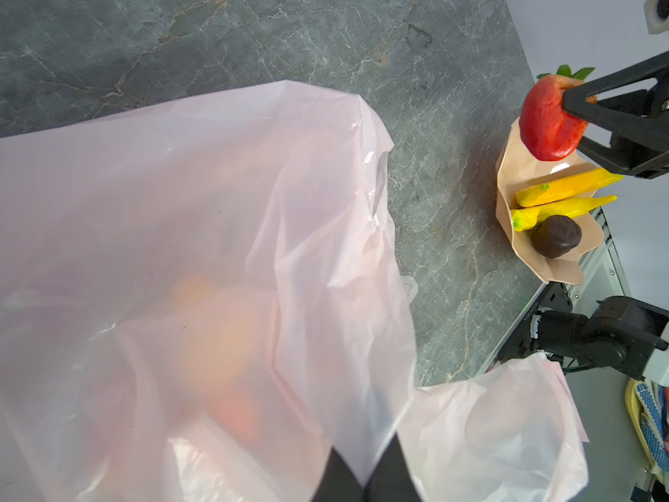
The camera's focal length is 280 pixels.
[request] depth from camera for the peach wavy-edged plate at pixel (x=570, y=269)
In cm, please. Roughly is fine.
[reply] 40 centimetres.
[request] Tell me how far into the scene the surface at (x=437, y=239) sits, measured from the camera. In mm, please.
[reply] 366 millimetres.
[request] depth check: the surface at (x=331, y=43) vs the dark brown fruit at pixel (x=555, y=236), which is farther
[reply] The dark brown fruit at pixel (x=555, y=236).
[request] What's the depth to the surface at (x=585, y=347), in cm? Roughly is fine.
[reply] 34 centimetres.
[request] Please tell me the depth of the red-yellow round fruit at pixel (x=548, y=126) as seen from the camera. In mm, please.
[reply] 215 millimetres.
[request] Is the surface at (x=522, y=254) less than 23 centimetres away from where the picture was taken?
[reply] Nope.
